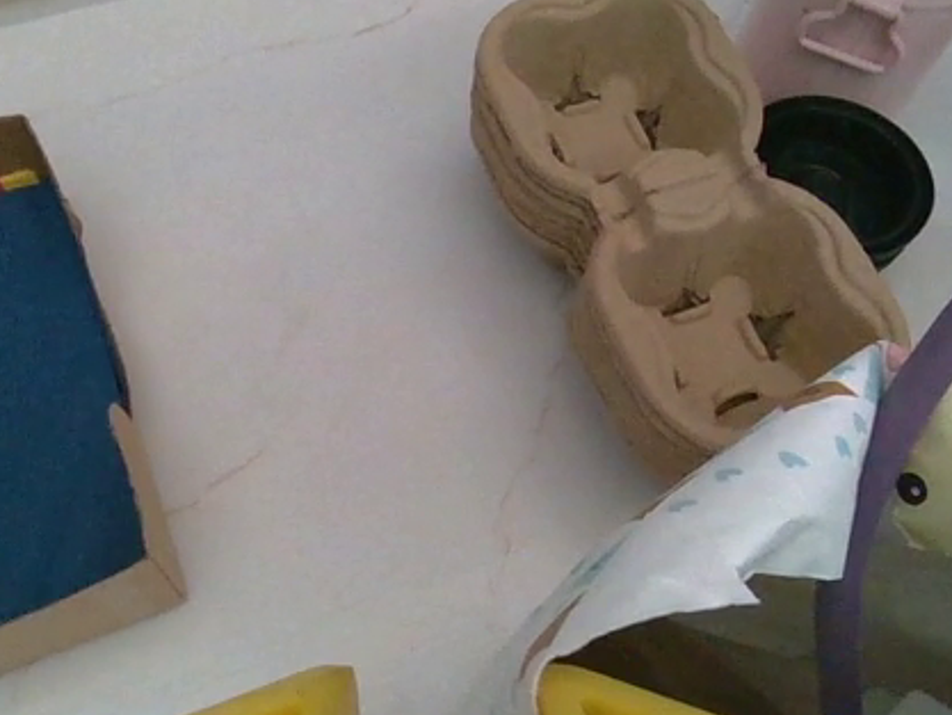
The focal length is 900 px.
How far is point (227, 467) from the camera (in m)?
0.368
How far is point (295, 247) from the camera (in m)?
0.418
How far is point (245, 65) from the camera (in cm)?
46.7
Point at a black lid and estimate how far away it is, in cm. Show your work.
Pixel: (823, 145)
Endpoints: (776, 101), (920, 224)
Size in pixels = sqrt((920 - 776)^2 + (224 - 101)^2) = 189 px
True size: about 8.5 cm
Depth = focal length * true size / size in pixels = 900 * 8.5 / 189 = 40.5 cm
